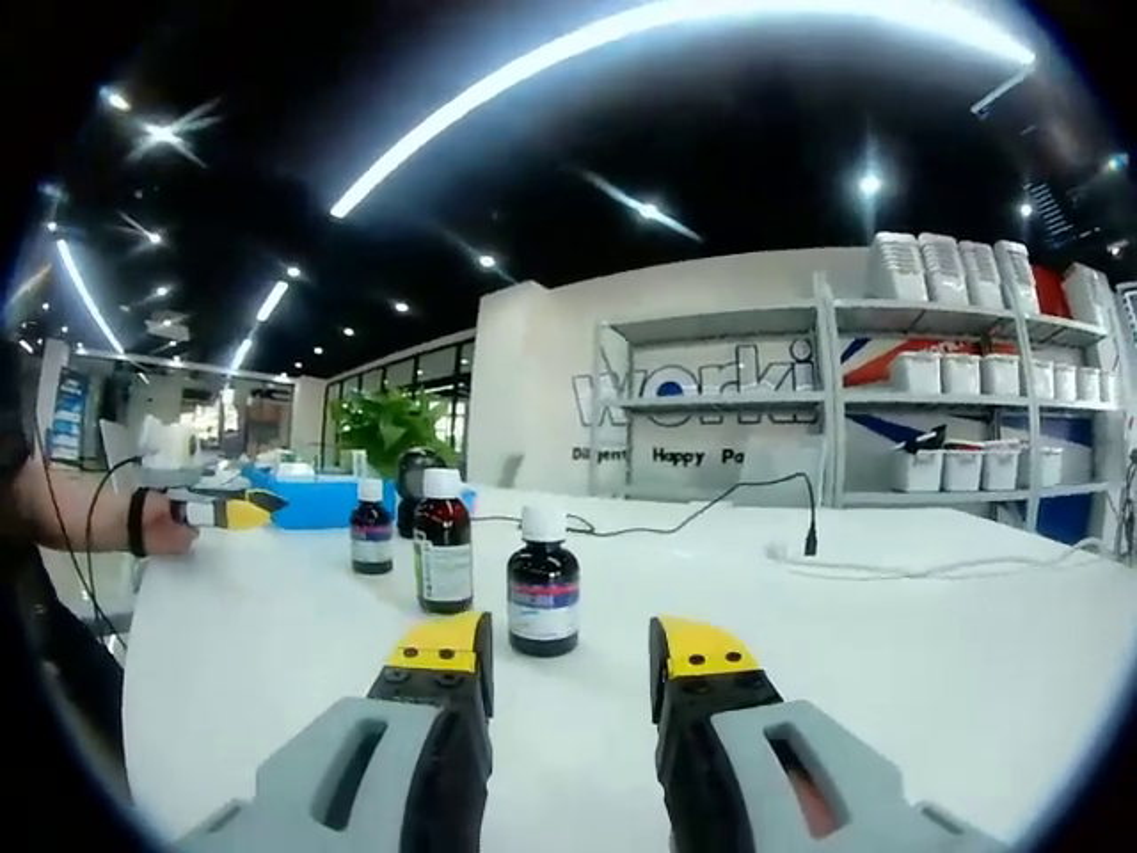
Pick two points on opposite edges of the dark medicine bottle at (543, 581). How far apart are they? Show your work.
Physical size: about 4.3 cm
Edge pixels: (508, 581), (578, 581)
Size in the image = 578 - 508 = 70 px
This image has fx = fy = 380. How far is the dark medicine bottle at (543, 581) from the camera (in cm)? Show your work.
Distance = focal length * physical size / size in the image = 380 * 4.3 / 70 = 23.3 cm
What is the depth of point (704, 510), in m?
0.972
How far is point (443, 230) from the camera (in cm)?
287.2
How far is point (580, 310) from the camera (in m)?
3.304
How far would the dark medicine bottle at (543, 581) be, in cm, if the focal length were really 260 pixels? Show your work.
Distance = focal length * physical size / size in the image = 260 * 4.3 / 70 = 16.0 cm
